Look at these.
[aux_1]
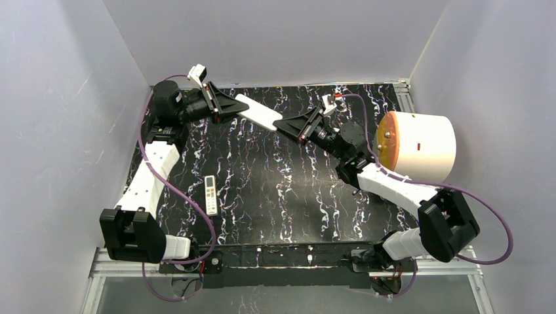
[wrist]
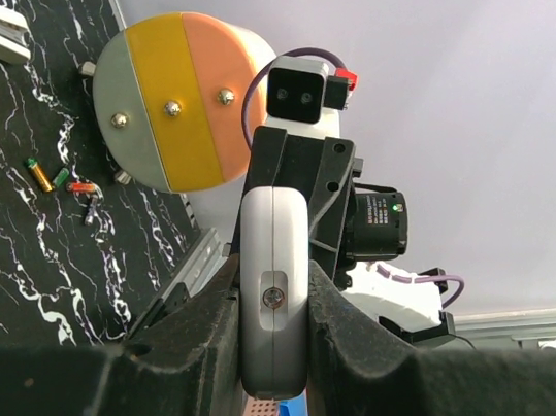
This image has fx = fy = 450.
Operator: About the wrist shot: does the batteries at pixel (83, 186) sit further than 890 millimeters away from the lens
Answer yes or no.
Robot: no
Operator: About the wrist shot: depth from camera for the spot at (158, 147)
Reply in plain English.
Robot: Seen from the camera, the spot at (158, 147) lies at a depth of 600 millimeters.
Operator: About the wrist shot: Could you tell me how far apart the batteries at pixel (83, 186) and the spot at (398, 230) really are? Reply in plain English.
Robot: As the crow flies, the batteries at pixel (83, 186) to the spot at (398, 230) is 411 millimeters.
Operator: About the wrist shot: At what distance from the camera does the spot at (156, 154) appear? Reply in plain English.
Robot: The distance between the lens and the spot at (156, 154) is 605 millimeters.
